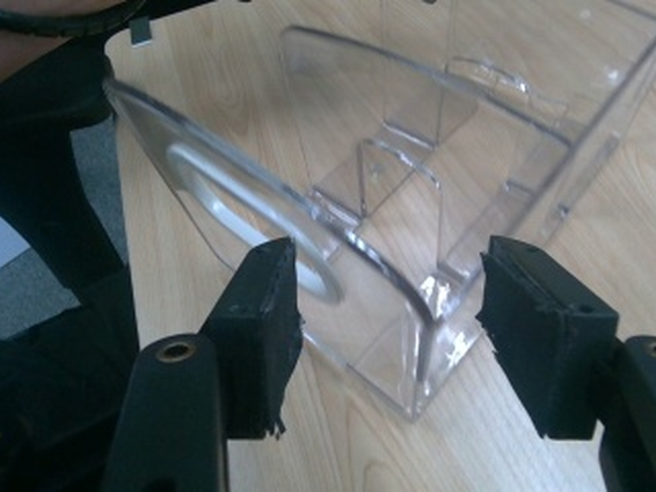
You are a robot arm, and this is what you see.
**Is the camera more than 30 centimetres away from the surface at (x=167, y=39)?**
yes

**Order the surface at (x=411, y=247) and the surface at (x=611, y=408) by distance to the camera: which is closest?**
surface at (x=611, y=408)

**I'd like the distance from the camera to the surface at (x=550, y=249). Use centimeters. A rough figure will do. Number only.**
25

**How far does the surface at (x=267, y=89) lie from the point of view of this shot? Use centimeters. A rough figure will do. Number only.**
38

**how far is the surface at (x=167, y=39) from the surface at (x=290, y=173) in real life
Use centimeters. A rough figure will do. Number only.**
24

